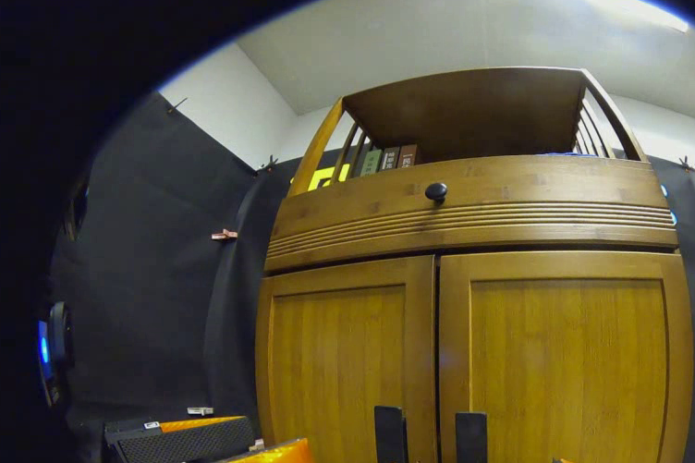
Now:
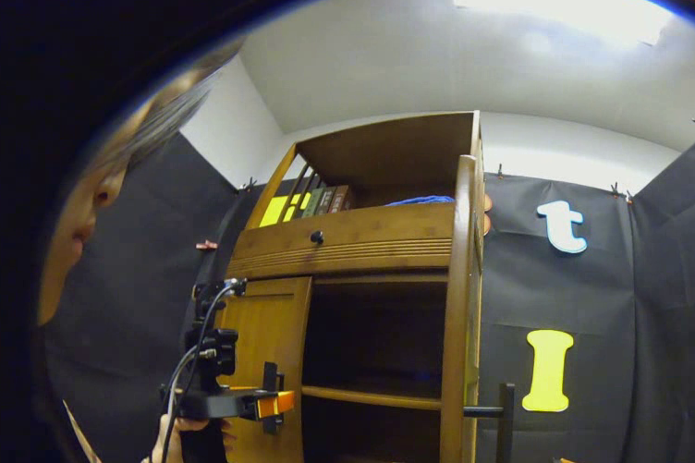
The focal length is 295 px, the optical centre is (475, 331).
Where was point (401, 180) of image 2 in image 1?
[477, 141]
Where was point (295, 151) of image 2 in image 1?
[341, 108]
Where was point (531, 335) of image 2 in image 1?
hidden
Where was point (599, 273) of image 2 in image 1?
[690, 248]
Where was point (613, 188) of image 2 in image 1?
[683, 161]
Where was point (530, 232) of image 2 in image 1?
hidden
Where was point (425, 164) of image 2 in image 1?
[511, 121]
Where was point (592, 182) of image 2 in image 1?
[661, 154]
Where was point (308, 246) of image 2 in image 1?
[418, 207]
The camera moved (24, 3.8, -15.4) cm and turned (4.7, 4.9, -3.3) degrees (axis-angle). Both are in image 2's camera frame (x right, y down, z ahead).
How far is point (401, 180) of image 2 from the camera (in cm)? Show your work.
Match in image 1: (477, 141)
Lens distortion: too large to triangulate
Estimated depth ≈ 89.2 cm
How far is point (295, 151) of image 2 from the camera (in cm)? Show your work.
Match in image 1: (341, 108)
Lens distortion: too large to triangulate
Estimated depth ≈ 64.0 cm
